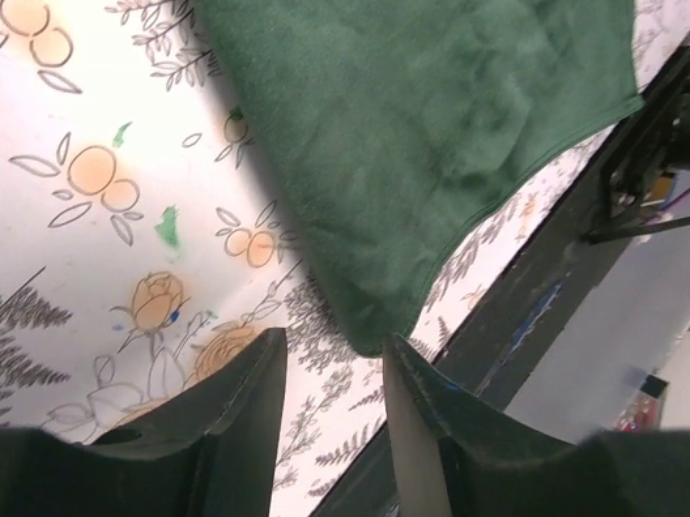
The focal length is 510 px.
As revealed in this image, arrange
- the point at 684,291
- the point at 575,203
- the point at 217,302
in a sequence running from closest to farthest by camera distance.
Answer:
the point at 217,302, the point at 575,203, the point at 684,291

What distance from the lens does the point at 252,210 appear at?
0.167 meters

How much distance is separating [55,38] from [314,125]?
78mm

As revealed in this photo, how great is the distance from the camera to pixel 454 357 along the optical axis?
29.8cm

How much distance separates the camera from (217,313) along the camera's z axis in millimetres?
171

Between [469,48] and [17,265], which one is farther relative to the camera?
[469,48]

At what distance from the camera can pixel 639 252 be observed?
0.481 metres

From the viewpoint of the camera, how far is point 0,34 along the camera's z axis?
10.8 cm

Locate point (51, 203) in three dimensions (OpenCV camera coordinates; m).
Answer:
(-0.073, -0.014, 0.125)

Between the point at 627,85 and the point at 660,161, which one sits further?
the point at 660,161

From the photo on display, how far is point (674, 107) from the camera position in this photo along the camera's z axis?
1.232 ft

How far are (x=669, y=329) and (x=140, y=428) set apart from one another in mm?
806

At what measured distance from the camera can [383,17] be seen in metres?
0.177

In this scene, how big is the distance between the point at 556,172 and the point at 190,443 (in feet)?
0.950

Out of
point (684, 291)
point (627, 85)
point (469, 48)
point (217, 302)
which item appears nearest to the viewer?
point (217, 302)

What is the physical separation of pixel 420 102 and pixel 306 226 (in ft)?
0.231

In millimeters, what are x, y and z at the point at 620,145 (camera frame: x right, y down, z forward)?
(189, -77, 356)

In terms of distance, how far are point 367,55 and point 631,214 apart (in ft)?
0.985

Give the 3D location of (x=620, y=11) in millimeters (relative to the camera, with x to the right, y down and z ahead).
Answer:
(152, -137, 289)

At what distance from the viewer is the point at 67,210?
0.129 meters

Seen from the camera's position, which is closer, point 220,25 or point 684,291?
point 220,25

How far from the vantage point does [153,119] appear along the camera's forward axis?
13.6 cm

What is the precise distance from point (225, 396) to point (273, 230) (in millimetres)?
91
